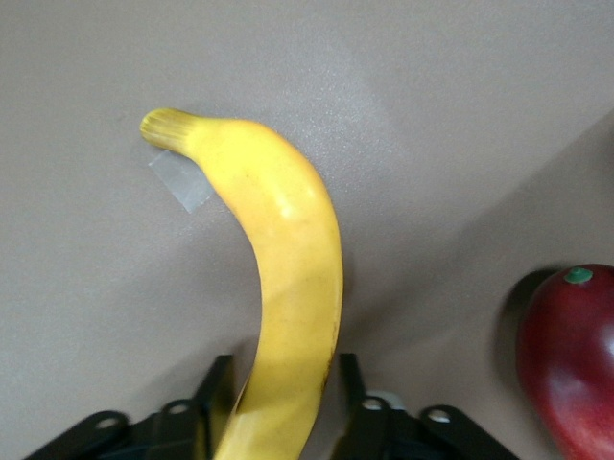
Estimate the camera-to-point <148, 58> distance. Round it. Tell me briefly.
About 16 cm.
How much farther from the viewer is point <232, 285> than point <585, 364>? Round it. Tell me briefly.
Roughly 4 cm farther from the camera.
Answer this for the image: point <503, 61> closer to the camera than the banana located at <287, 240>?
No
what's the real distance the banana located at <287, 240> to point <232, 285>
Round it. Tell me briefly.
About 5 cm.
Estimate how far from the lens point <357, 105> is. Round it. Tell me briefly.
About 17 cm.
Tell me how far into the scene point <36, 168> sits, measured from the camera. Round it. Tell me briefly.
Roughly 16 cm from the viewpoint.
